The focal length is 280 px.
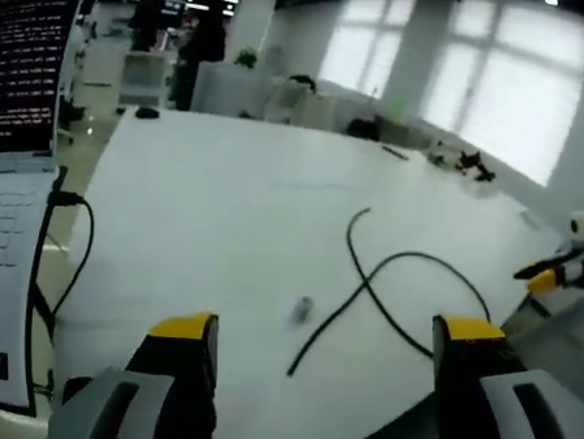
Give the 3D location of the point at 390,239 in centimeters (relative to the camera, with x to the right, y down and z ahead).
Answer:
(22.9, 4.8, 61.4)

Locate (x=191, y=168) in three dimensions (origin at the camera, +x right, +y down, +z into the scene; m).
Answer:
(-0.251, -0.121, 0.645)

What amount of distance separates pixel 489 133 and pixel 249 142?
7.453ft

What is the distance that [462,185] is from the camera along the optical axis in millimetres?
1334

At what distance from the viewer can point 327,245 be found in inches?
20.86

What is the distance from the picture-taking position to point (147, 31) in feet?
5.992

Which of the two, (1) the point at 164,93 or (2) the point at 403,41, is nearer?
(1) the point at 164,93

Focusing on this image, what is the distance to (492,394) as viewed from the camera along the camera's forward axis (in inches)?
1.94

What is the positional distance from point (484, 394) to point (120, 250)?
440 millimetres

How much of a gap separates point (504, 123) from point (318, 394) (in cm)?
262.8

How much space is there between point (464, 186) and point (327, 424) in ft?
4.934

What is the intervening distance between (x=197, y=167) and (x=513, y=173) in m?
2.466

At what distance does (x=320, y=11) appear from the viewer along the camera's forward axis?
3.894 meters

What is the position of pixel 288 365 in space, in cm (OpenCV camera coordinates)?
(-0.9, 17.4, 29.6)

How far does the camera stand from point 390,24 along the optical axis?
2723 millimetres

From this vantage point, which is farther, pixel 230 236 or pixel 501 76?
pixel 501 76

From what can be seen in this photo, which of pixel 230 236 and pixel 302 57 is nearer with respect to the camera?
pixel 230 236

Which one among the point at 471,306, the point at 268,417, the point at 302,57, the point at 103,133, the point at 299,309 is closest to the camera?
the point at 268,417

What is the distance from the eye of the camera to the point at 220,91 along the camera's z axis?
138.3cm

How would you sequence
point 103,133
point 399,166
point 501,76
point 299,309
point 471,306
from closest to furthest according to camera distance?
point 299,309
point 471,306
point 399,166
point 501,76
point 103,133

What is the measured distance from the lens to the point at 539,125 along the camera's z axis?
1.515 metres

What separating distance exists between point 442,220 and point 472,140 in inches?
76.76

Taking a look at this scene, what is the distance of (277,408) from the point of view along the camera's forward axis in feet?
0.800
